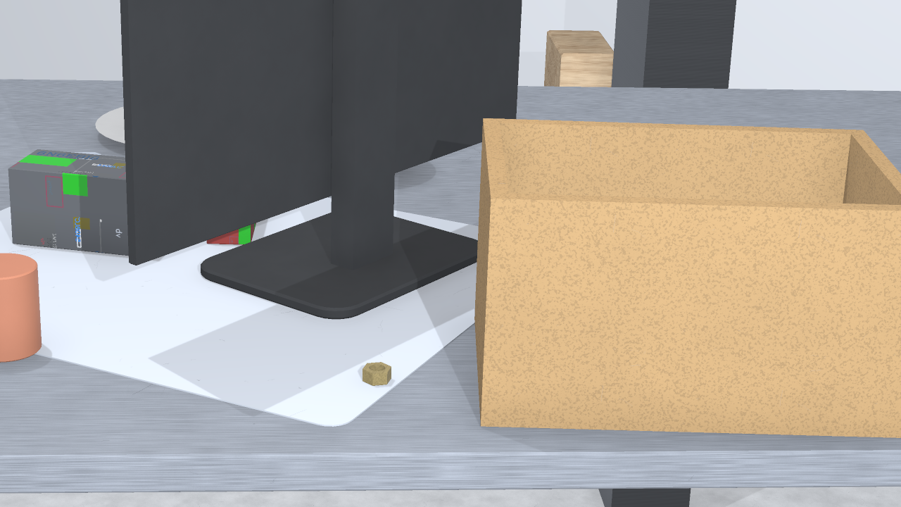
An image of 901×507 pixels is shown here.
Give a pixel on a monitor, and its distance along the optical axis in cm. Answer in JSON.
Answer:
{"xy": [307, 134], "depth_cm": 140.3}

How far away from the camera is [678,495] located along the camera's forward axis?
2812 mm

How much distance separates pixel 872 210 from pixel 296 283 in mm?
500

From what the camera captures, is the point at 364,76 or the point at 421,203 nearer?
the point at 364,76

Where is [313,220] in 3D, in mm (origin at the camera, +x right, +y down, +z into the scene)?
(-127, -31, 1573)

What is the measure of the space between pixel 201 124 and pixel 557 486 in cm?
39.1

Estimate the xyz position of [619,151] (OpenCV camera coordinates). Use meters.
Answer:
(0.132, -0.080, 1.326)

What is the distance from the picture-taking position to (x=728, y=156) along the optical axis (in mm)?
1328

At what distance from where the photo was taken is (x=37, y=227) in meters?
1.50

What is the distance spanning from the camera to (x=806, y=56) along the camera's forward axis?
12.654 feet

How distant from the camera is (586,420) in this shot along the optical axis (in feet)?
3.93

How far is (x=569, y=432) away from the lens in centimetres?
119.9

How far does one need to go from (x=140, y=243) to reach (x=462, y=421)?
0.28 meters

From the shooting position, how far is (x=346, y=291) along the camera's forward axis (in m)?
1.41

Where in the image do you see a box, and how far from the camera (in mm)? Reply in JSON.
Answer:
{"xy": [70, 201], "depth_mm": 1489}

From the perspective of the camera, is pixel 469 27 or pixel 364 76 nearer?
pixel 364 76

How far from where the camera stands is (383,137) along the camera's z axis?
144.4cm

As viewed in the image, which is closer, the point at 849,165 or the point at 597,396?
the point at 597,396

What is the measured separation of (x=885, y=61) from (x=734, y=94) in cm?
179.3
